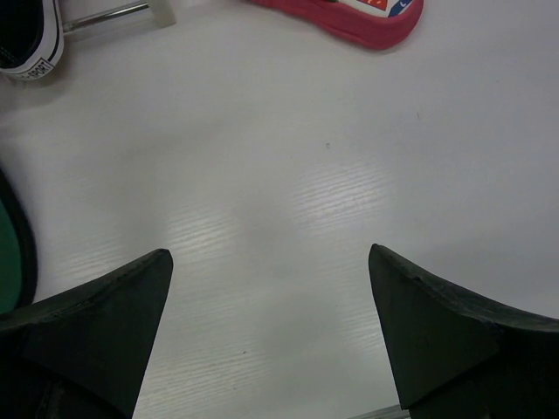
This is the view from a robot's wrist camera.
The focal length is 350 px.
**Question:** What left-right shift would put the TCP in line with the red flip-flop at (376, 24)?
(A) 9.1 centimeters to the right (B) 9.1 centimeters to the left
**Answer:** A

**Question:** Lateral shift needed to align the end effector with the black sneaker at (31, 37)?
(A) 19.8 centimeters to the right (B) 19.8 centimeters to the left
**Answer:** B

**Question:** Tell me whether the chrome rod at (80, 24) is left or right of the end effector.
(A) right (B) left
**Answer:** B

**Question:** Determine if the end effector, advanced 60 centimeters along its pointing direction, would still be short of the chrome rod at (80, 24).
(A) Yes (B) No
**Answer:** B

